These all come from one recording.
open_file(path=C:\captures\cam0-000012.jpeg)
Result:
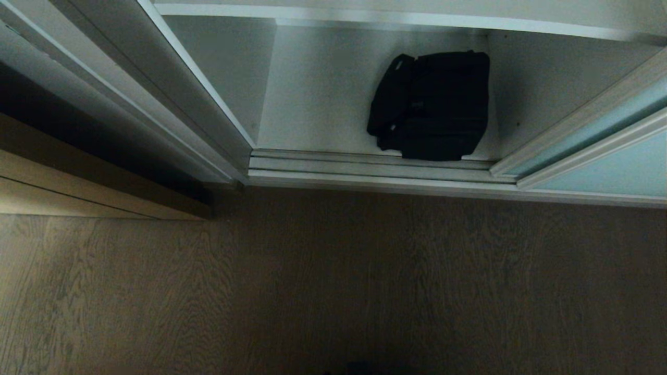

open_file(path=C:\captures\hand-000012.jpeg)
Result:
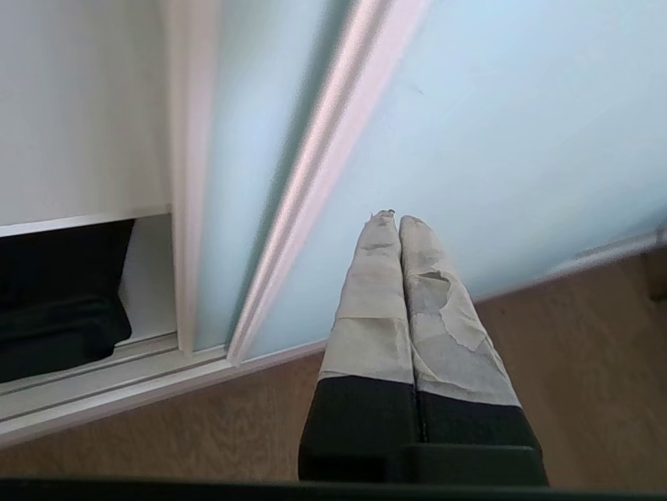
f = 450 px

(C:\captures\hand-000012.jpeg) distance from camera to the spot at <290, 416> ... 96 cm.
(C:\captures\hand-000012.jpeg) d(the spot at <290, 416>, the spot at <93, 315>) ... 45 cm.
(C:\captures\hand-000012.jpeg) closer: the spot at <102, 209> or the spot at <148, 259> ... The spot at <102, 209>.
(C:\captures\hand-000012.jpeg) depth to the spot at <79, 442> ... 83 cm.
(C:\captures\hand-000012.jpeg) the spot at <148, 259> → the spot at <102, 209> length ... 51 cm.
